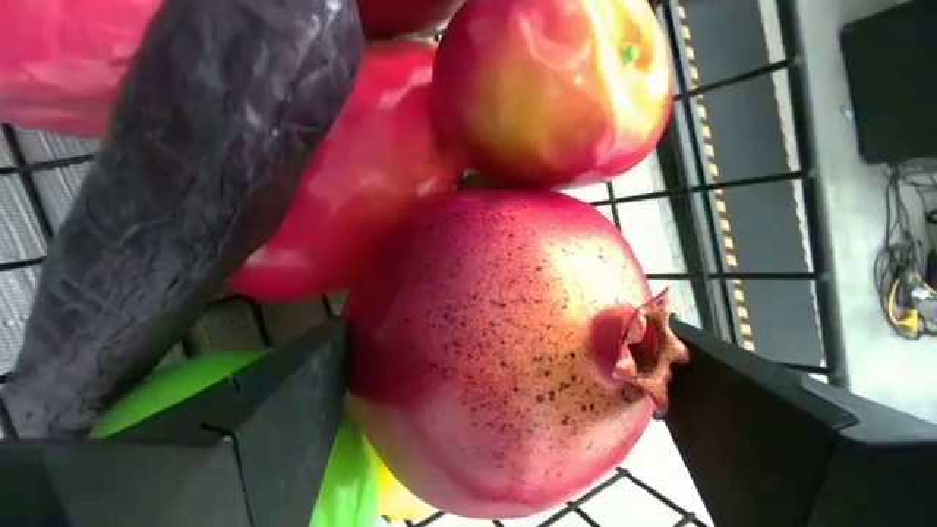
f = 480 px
### After a vertical flip (top swapped with bottom), which half of the image would the wrinkled eggplant be in, left or right?
left

### If the goal is to get the wrinkled eggplant nearer the photo's vertical midline, should I tap its right or left side?
left

### If y counts upward from the bottom of the image, does max(y of the red apple, y of the wrinkled eggplant) equal the y of the red apple?
yes

### Trimming the image from the top edge downward, which of the red apple or the wrinkled eggplant stays visible longer?
the wrinkled eggplant

